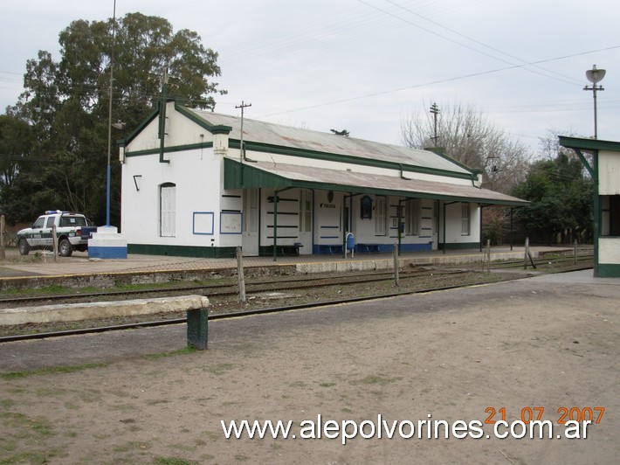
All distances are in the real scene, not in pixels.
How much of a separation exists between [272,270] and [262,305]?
807 cm

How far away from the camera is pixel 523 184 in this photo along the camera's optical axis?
46.2 m

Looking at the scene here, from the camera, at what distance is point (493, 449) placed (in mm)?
4984

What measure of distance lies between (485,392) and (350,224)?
22783 millimetres

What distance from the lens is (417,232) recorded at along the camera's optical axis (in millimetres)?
33594

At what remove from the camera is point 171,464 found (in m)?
4.28

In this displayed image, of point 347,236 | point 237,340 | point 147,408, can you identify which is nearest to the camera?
point 147,408

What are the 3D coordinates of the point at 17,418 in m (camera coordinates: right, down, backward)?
(-2.26, 1.43, -4.77)

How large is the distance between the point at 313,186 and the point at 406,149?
702 inches

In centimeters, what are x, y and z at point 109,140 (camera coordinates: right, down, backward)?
(-1101, -506, -3391)

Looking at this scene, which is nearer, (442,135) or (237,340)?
(237,340)

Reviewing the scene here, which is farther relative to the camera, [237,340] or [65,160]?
[65,160]

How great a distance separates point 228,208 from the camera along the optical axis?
2414 centimetres

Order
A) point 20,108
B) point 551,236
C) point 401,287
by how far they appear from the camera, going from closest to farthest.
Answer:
1. point 401,287
2. point 551,236
3. point 20,108

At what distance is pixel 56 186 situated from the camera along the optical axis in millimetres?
45531

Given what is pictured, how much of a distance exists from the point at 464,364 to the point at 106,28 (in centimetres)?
4510

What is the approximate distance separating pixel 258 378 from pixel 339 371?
0.97 metres

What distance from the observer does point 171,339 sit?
8.35m

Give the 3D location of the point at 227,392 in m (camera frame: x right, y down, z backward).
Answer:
(-0.79, 1.54, -5.93)

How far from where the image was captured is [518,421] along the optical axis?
220 inches

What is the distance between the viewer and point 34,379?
19.2 ft

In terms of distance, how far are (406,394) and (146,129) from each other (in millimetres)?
24052
